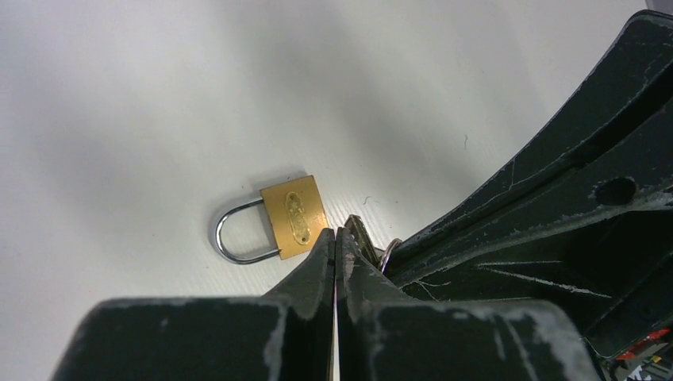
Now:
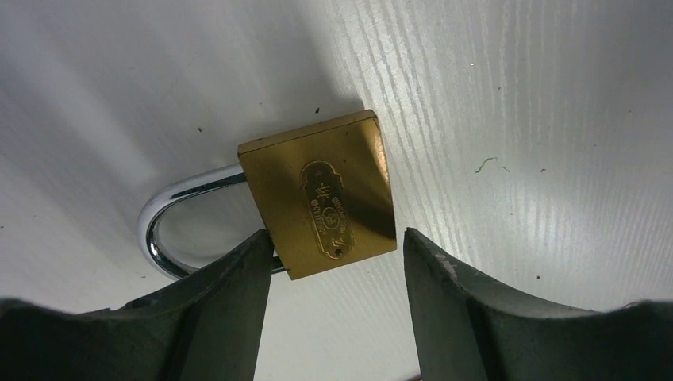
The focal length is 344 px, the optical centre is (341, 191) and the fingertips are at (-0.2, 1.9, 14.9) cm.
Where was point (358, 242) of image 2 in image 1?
[311, 233]
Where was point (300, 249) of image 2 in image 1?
[286, 238]
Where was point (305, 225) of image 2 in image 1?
[288, 225]
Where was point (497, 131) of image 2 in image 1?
[366, 183]
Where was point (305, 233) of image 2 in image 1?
[288, 229]
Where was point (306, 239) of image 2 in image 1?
[289, 232]
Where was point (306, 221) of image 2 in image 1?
[288, 222]
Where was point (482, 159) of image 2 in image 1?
[365, 197]
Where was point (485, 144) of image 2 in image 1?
[363, 190]
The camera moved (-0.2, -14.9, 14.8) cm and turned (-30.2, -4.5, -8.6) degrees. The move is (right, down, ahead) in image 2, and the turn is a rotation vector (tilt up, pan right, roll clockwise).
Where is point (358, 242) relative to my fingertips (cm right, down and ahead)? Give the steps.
Same point in image 1: (311, 233)
Lens distortion: small
Without the rotation = (311, 233) rotated by (30.2, 4.5, 8.6) degrees = (346, 41)
Shift in y = 41 - 242 = -201 px
Pixels from centre = 41 - 191 = -150 px
Depth = (focal length * move down - pixels from centre * move ahead) / shift = (344 * (-14.9) - (-150) * 14.8) / (-201) = (-5125.6 - (-2220)) / (-201) = -2905.6 / (-201) = 14.5 cm
Right of the camera = (x - centre x) * depth / focal length = (358 - 341) * 14.5 / 344 = 0.7 cm
Down from the camera = (y - centre y) * depth / focal length = (242 - 191) * 14.5 / 344 = 2.1 cm
From the fingertips = (right, down, depth) - fingertips = (0.7, 2.1, 14.5) - (-0.2, 1.9, 14.9) = (0.9, 0.2, -0.4) cm
Between the fingers? yes
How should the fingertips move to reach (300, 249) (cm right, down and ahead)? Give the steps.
Same point in image 1: (286, 238)
Lens distortion: small
Without the rotation = (286, 238) rotated by (30.2, 4.5, 8.6) degrees = (319, 43)
Shift in y = 43 - 249 = -206 px
Pixels from centre = 43 - 191 = -148 px
Depth = (focal length * move down - pixels from centre * move ahead) / shift = (344 * (-14.9) - (-148) * 14.8) / (-206) = (-5125.6 - (-2190.4)) / (-206) = -2935.2 / (-206) = 14.2 cm
Right of the camera = (x - centre x) * depth / focal length = (300 - 341) * 14.2 / 344 = -1.7 cm
Down from the camera = (y - centre y) * depth / focal length = (249 - 191) * 14.2 / 344 = 2.4 cm
From the fingertips = (right, down, depth) - fingertips = (-1.7, 2.4, 14.2) - (-0.2, 1.9, 14.9) = (-1.5, 0.5, -0.7) cm
Between the fingers? yes
